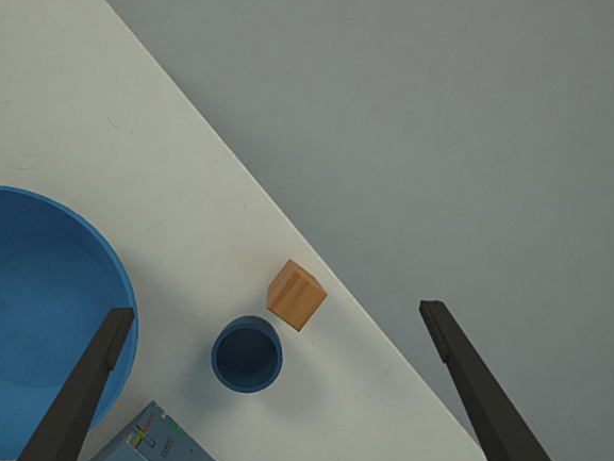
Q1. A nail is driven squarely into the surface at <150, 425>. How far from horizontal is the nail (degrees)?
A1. 0

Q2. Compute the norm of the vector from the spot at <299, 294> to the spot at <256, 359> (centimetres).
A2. 9.2

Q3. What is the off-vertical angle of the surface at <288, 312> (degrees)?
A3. 90

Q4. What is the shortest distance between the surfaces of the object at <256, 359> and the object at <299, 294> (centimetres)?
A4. 1.8

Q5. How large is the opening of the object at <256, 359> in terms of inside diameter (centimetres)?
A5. 4.0

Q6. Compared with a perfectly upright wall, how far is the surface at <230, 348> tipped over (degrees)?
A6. 90

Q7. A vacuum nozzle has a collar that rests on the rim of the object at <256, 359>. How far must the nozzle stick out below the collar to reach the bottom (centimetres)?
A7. 2.5

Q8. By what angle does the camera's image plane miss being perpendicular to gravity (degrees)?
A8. 5

